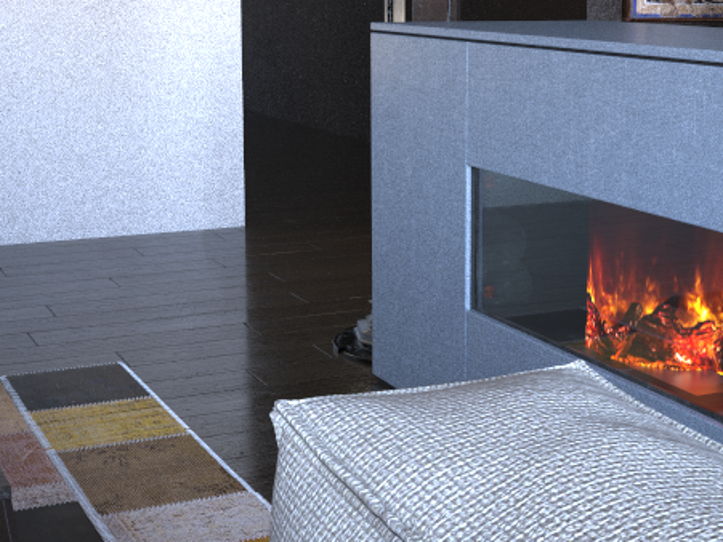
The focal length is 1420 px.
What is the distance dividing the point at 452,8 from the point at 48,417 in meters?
1.36

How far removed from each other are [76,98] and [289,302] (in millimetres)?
1411

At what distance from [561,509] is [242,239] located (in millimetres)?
4433

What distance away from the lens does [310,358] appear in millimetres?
3593

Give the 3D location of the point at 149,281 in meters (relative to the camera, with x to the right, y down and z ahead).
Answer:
(-0.65, 0.03, 4.51)

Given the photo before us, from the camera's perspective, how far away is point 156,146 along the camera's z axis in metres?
5.27

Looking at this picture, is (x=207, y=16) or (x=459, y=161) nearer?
(x=459, y=161)

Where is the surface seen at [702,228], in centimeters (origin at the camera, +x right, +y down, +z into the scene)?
(53, -6, 216)

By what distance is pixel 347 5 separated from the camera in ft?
27.1

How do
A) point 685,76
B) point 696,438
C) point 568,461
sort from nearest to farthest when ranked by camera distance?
point 568,461, point 696,438, point 685,76

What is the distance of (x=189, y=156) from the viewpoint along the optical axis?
5325 millimetres

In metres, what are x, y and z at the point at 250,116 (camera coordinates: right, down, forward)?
(-0.74, -1.04, 9.63)

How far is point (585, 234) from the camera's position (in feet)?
8.14

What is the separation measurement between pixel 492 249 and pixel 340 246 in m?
2.27

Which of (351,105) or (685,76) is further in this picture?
(351,105)

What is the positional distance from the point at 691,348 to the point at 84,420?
1424mm

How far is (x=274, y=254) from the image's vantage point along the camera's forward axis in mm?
4917

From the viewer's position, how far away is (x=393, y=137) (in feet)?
10.4

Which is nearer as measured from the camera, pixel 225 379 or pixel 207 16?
pixel 225 379

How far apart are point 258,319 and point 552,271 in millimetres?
1537

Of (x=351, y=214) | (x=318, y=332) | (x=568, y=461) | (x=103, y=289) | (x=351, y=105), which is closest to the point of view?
(x=568, y=461)

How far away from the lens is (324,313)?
406cm

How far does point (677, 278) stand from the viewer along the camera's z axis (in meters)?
2.24
